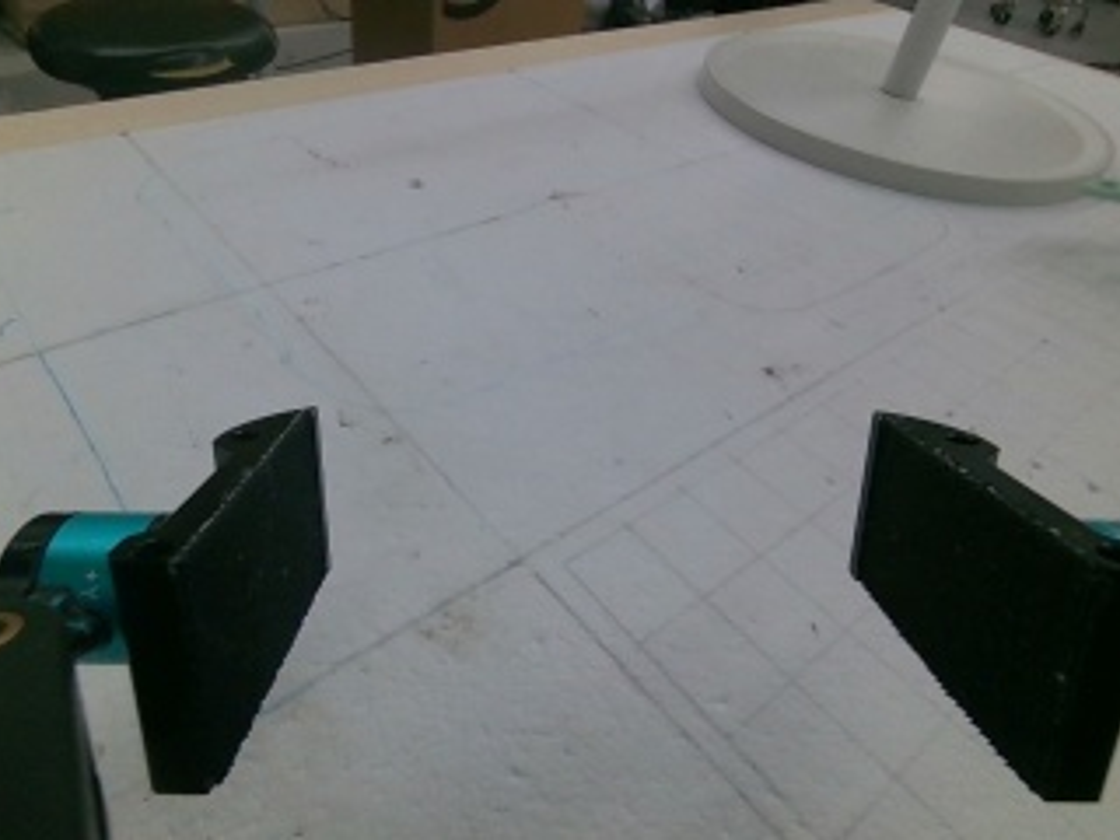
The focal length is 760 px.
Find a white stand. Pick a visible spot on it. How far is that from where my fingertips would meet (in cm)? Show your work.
Where the fingertips would meet: at (583, 470), depth: about 11.4 cm
White stand: at (957, 134), depth: about 37.2 cm
Forward = object depth - fingertip depth = 37.2 - 11.4 = 25.8 cm
Right of the fingertips: about 20.7 cm
Down from the fingertips: about -14.8 cm
Straight-line distance = sqrt(forward^2 + right^2 + down^2) = sqrt(25.8^2 + 20.7^2 + (-14.8)^2) = 36.2 cm
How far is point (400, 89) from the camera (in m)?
0.372
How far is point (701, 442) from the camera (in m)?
0.202
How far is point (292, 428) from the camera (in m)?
0.097
